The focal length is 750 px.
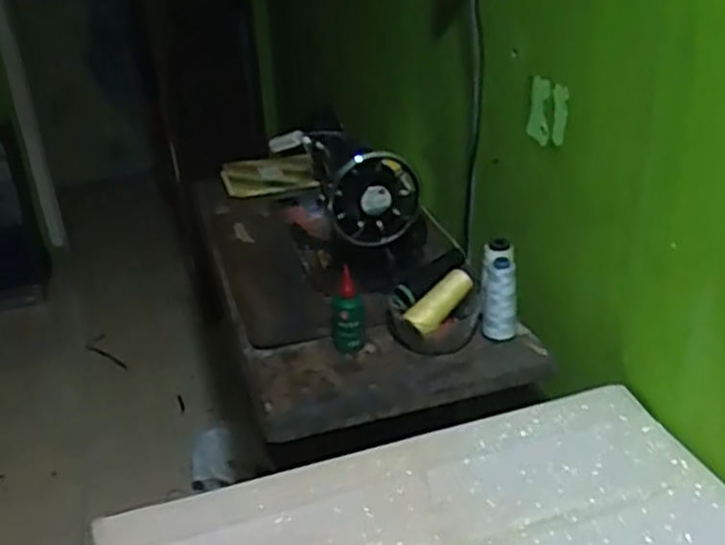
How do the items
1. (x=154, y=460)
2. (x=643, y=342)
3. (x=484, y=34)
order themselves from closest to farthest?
(x=643, y=342) < (x=484, y=34) < (x=154, y=460)

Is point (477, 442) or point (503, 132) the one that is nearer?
point (477, 442)

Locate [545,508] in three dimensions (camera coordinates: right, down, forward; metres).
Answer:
(0.179, 0.230, 0.730)

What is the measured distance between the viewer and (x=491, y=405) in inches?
36.64

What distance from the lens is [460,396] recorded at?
0.930 m

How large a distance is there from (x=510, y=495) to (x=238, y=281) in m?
0.612

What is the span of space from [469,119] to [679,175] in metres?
0.433

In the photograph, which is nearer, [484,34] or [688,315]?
[688,315]

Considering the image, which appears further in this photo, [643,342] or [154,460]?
[154,460]

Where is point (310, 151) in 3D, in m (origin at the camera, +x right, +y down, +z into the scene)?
(-0.086, -0.199, 1.223)

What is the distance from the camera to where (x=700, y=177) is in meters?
0.708

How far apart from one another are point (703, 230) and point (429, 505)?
0.380 meters

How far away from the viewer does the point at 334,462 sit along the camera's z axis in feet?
2.616

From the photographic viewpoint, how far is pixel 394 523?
72.5 cm

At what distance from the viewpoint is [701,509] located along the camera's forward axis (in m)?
0.717

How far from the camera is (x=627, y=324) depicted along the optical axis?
2.859 ft

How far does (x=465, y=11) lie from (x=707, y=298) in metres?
0.546

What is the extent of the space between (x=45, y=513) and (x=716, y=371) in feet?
5.224

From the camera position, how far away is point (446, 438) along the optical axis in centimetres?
82.2

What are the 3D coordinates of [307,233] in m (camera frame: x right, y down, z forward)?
(-0.090, -0.064, 1.220)

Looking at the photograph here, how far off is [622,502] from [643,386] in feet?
0.619

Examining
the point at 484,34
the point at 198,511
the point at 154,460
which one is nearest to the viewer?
the point at 198,511

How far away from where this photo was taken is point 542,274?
3.431 feet
